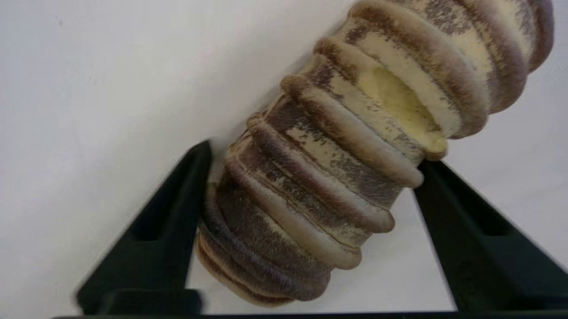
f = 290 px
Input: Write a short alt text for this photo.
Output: Ridged object near gripper fingers
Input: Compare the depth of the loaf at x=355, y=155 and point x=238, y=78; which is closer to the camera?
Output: the loaf at x=355, y=155
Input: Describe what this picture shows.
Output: A ridged, brown and cream object with a pale yellow patch lies on a plain light surface, with black gripper fingers at the bottom of the view.
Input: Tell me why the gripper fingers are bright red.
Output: They're black, not red.
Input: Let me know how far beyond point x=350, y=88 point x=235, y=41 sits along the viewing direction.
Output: 2.5 centimetres
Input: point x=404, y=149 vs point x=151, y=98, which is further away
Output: point x=151, y=98
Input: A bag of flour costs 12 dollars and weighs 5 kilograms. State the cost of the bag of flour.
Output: The bag of flour costs 12 dollars.
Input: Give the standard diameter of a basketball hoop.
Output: A standard basketball hoop is 18 inches (about 46 cm) in diameter.
